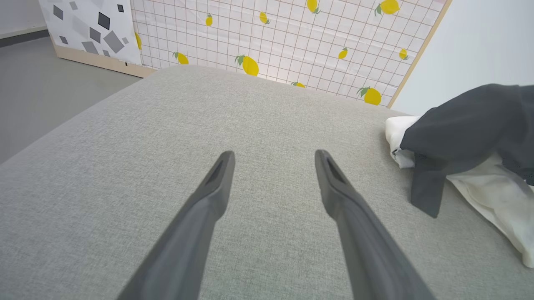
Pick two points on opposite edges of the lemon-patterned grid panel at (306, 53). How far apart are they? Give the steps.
Actual size ≈ 125.3 cm
Opposite edges: (140, 53), (422, 53)
Size in pixels = 422 - 140 = 282 px
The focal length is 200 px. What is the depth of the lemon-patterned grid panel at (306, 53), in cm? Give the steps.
Distance = focal length · actual size / size in pixels = 200 · 125.3 / 282 = 88.9 cm
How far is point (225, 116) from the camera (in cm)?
29.8
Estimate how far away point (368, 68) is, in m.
0.86
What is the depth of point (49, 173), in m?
0.19
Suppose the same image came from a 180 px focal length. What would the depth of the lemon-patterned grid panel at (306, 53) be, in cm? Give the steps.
Distance = focal length · actual size / size in pixels = 180 · 125.3 / 282 = 80.0 cm
